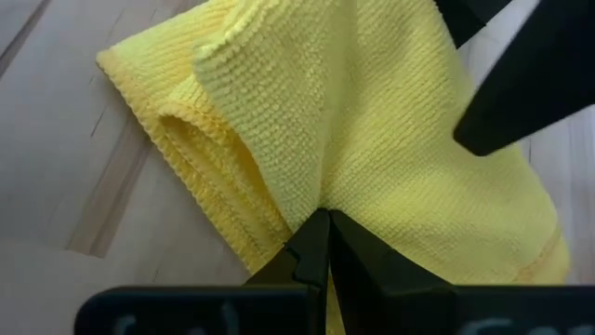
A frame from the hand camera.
[request] What distance separates the point at (181, 71) from the camera? Reply in plain English.
[reply] Roughly 8.4 centimetres.
[request] Is it the point at (77, 230) or the point at (473, 223) that's closer to the camera? Reply in plain English.
[reply] The point at (77, 230) is closer to the camera.
[request] Estimate depth: the point at (257, 147). Reply in plain English.
[reply] 8.5 centimetres, roughly.
[request] The point at (269, 136) is how far from the camera? Reply in plain English.
[reply] Roughly 8.6 centimetres from the viewpoint.
[request] Length of the straight line joining the point at (257, 147) and the point at (77, 230)? Reply in plain English.
[reply] 4.9 centimetres
